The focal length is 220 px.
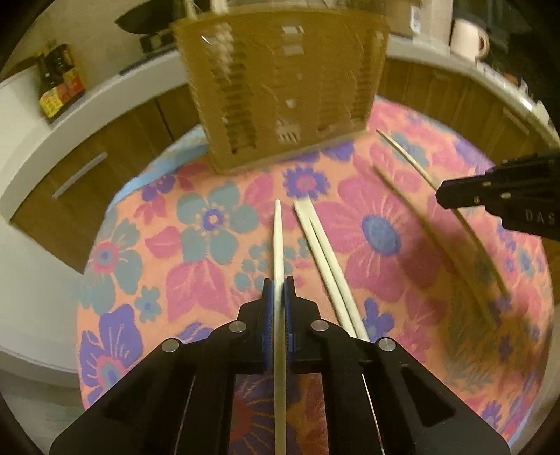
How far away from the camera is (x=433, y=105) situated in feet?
1.693

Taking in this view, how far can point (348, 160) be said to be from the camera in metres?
0.199

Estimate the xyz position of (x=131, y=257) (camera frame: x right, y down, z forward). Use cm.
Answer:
(-12.9, 2.1, 15.4)

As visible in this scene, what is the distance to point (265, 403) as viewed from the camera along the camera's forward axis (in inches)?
3.94

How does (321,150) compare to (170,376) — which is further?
(321,150)

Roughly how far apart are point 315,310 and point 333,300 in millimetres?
45

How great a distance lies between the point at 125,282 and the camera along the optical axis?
0.142 m

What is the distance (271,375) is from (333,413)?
8.1 centimetres

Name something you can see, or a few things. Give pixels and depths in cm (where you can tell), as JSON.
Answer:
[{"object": "white chopstick", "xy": [278, 245], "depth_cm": 14.9}, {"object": "tan slotted utensil basket", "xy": [280, 88], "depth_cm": 14.0}, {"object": "floral cloth", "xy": [196, 252], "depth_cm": 15.5}, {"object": "white mug", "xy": [467, 37]}]

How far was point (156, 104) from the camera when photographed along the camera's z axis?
0.240 meters

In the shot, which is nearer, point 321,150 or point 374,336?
point 374,336

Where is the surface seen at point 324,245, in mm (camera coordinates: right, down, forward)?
(32, 9, 149)

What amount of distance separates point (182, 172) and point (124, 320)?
0.154 m

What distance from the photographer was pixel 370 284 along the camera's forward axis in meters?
0.136

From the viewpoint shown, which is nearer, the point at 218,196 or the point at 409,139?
the point at 218,196

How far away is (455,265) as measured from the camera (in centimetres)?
13.5

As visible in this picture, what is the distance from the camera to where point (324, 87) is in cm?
15.2

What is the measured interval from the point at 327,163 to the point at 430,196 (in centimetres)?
11.0
